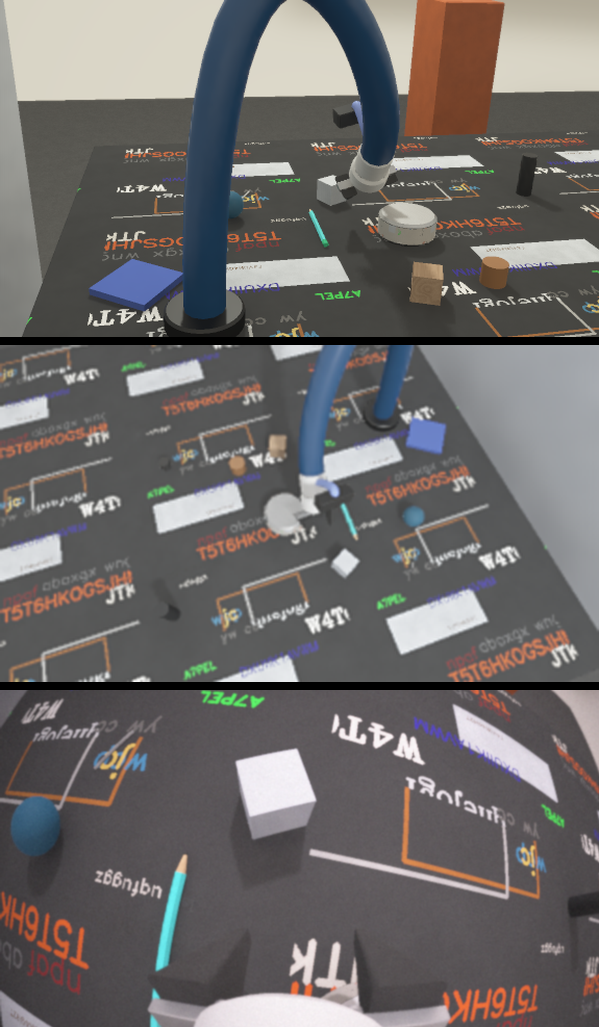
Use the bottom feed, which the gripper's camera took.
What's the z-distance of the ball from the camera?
about 9.7 cm

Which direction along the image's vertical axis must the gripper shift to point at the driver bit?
up

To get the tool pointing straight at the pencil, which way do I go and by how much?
left by 8.0 cm, down by 1.8 cm

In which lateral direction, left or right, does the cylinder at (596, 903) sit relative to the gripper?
right

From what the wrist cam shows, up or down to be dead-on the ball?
up

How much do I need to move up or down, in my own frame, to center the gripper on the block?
up by 5.2 cm

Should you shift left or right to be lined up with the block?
left

